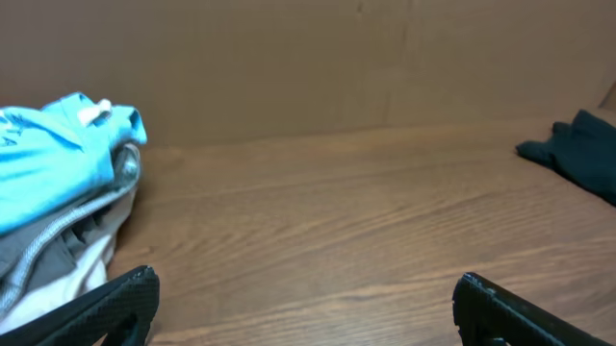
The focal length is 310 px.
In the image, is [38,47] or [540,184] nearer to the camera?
[38,47]

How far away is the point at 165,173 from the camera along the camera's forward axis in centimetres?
52.8

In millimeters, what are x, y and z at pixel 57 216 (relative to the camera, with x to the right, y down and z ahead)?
(-253, 43, 311)

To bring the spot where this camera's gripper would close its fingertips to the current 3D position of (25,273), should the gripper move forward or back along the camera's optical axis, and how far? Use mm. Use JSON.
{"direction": "forward", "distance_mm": 188}

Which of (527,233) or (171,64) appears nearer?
(527,233)

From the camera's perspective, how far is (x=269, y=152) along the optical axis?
0.598 metres

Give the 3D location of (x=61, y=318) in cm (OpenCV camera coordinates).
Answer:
(-4.9, 2.9, 6.2)

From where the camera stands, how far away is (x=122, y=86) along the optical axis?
0.507m

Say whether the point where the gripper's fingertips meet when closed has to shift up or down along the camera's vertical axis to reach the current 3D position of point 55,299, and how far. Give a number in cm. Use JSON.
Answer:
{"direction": "down", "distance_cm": 8.4}

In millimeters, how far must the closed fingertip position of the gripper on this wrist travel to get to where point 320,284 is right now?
289

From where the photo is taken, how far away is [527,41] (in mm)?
666

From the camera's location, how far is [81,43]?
17.89 inches

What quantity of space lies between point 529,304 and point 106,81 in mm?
593

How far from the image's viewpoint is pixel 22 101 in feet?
1.579

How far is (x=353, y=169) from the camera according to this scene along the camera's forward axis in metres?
0.562

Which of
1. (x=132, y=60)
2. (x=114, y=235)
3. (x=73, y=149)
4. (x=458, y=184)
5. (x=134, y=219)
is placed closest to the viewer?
(x=73, y=149)

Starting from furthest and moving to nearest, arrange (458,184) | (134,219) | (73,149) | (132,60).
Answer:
(458,184)
(132,60)
(134,219)
(73,149)

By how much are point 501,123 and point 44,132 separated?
2.844 feet

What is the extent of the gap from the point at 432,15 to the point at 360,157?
294mm

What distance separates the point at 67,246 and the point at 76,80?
0.302 meters

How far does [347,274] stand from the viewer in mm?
380

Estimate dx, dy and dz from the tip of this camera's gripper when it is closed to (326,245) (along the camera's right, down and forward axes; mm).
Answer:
(24, 62, 320)

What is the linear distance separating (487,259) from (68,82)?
663 mm

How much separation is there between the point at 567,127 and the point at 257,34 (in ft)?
2.323

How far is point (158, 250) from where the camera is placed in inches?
15.53

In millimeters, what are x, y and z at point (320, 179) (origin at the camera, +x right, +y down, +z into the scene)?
(20, 9, 536)

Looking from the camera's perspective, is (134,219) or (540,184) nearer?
(134,219)
